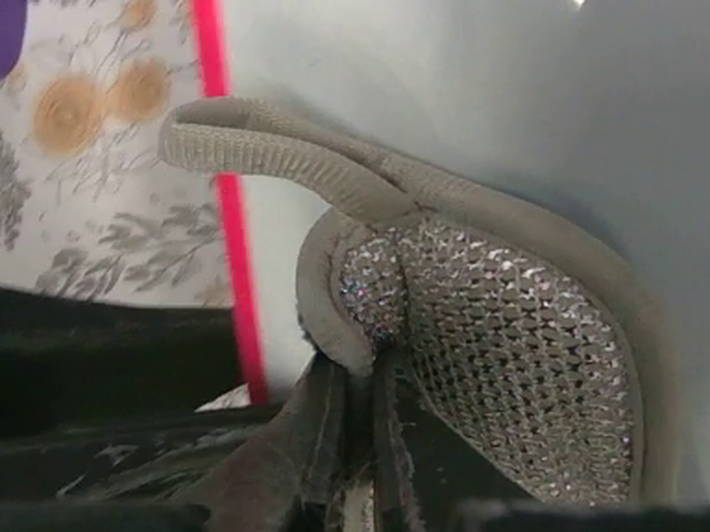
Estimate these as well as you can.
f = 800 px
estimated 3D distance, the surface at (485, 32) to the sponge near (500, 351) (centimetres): 5
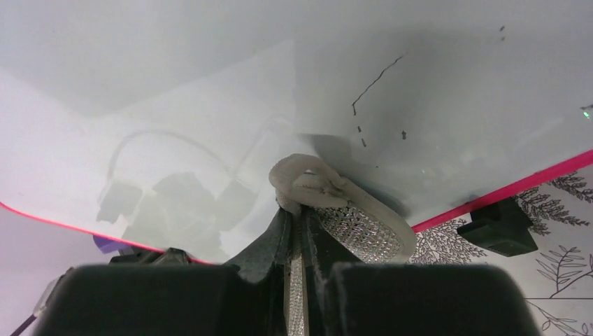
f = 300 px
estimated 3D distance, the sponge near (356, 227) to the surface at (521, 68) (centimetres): 9
